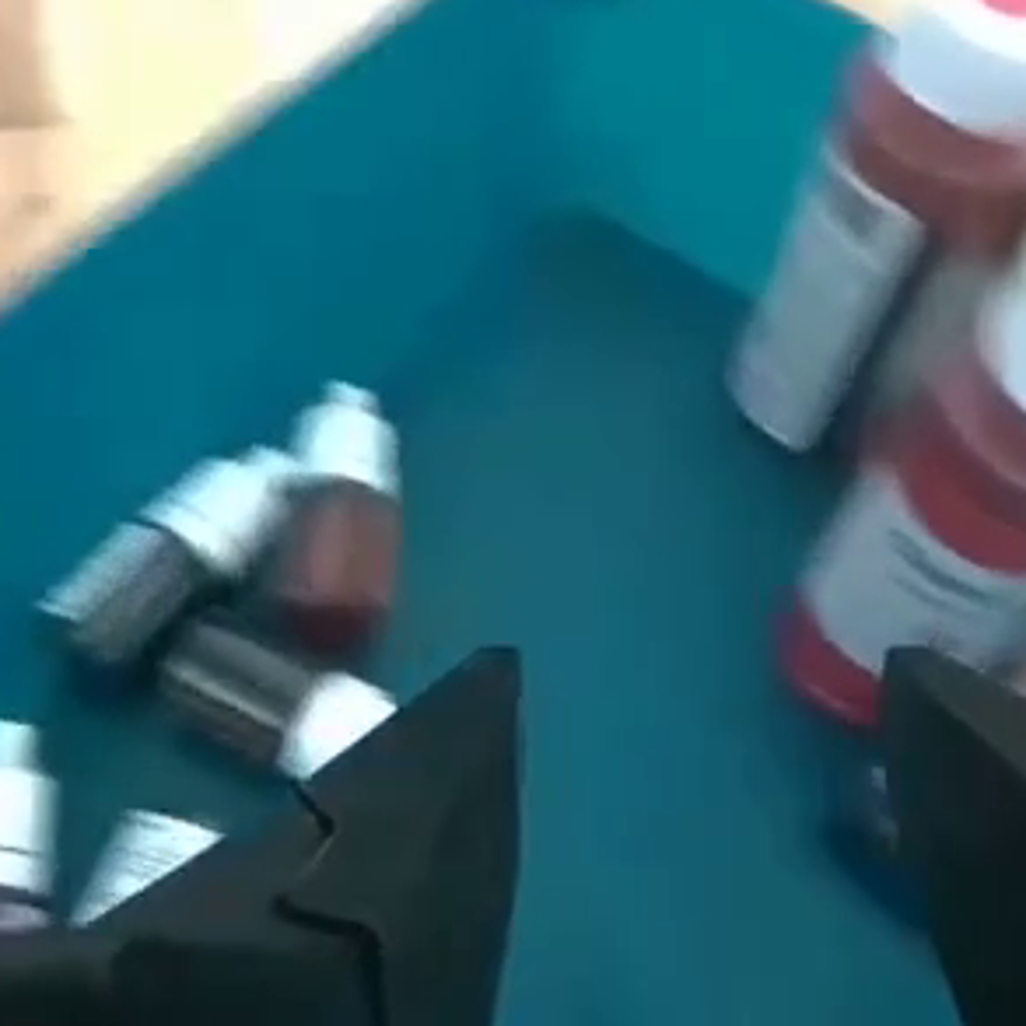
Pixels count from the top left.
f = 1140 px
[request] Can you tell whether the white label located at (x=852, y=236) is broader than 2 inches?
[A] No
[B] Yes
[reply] [A]
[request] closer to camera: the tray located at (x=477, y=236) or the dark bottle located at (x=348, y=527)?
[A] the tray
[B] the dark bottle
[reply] [B]
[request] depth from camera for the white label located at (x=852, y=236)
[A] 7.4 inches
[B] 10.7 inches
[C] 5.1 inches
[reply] [A]
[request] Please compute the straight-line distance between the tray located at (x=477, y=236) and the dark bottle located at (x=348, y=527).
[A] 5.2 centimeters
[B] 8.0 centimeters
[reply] [B]
